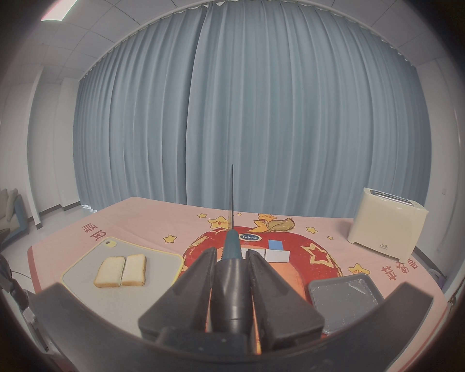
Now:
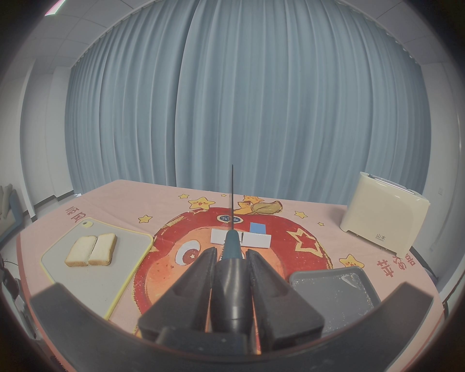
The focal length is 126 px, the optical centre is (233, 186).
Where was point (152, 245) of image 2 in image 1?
[184, 264]
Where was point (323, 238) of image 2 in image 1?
[333, 251]
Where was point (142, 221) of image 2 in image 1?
[168, 241]
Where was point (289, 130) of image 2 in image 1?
[295, 148]
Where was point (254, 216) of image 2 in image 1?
[271, 234]
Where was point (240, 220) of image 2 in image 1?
[259, 238]
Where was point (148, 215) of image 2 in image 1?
[172, 235]
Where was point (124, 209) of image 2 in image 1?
[146, 229]
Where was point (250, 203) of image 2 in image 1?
[265, 221]
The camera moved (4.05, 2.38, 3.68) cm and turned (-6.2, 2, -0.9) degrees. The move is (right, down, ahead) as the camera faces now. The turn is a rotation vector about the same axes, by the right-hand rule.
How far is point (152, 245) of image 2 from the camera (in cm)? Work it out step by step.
In image 1: (184, 264)
Lens distortion: too large to triangulate
Depth ~ 20.5 cm
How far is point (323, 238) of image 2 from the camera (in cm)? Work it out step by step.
In image 1: (333, 251)
Lens distortion: too large to triangulate
Depth ~ 24.5 cm
